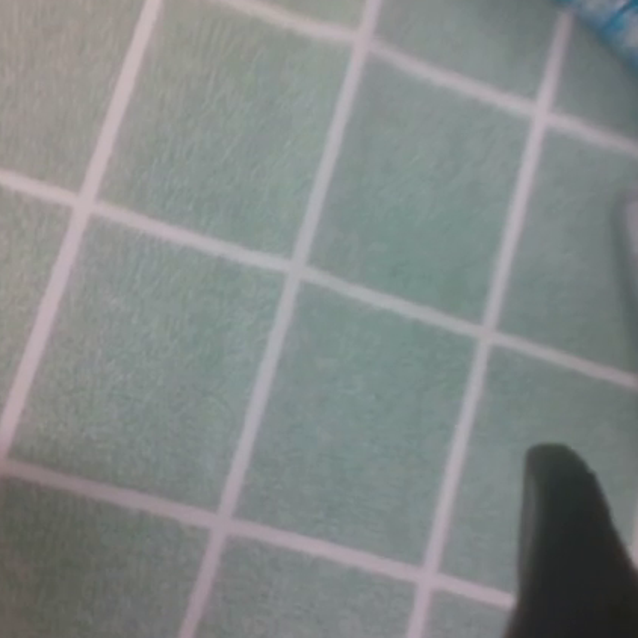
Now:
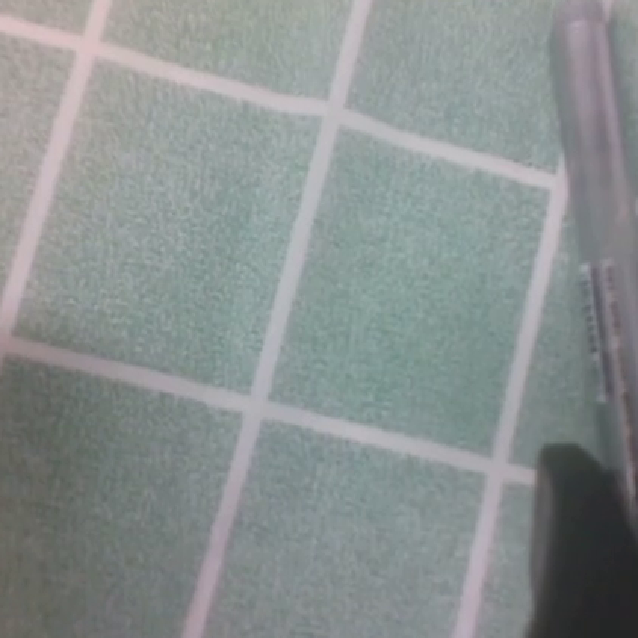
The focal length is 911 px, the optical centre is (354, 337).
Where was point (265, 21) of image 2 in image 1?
[240, 187]
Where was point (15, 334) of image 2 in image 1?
[11, 457]
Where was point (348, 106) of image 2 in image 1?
[309, 263]
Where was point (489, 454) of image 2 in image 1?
[420, 565]
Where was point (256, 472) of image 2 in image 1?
[219, 582]
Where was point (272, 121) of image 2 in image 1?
[244, 273]
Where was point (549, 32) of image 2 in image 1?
[478, 205]
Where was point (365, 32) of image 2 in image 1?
[325, 199]
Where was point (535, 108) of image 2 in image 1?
[465, 268]
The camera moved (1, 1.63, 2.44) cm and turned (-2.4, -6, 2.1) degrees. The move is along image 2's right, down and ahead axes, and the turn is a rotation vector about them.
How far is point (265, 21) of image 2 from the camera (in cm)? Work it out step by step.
Same point in image 1: (240, 187)
Lens distortion: small
Without the rotation = (240, 187) rotated by (2.4, 6, -2.1) degrees = (329, 151)
Disparity in y = 151 - 21 = 130 px
Pixels from centre = 151 - 337 = -186 px
Depth = (focal length * move down - pixels from centre * move ahead) / disparity = (911 * 1.63 - (-186) * 2.44) / 130 = (1484.93 - (-453.84)) / 130 = 1938.77 / 130 = 14.9 cm
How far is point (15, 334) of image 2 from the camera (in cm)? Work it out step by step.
Same point in image 1: (11, 457)
Lens distortion: small
Without the rotation = (11, 457) rotated by (2.4, 6, -2.1) degrees = (121, 425)
Disparity in x = 121 - 15 = 106 px
Pixels from centre = 121 - 354 = -233 px
Depth = (focal length * move right - pixels from centre * move ahead) / disparity = (911 * 1 - (-233) * 2.44) / 106 = (911 - (-568.52)) / 106 = 1479.52 / 106 = 14.0 cm
